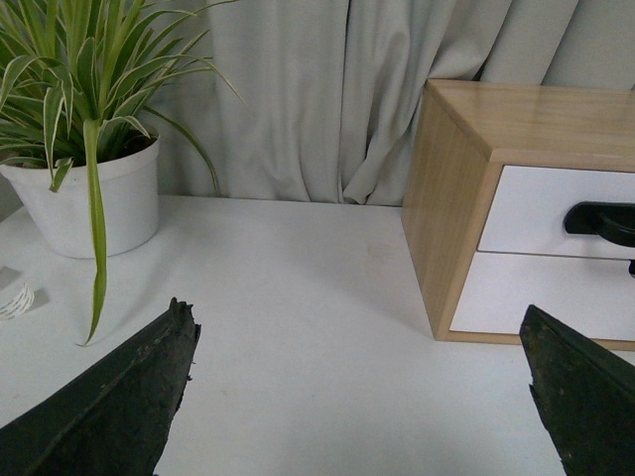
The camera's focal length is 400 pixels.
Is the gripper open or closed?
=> It is open.
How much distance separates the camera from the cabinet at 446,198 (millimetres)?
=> 406
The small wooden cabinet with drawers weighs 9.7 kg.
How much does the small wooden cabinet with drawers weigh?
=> The small wooden cabinet with drawers weighs 9.7 kg.
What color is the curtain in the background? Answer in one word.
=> Gray
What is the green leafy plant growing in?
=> The green leafy plant is in a white pot.
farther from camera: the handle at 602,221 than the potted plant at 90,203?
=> No
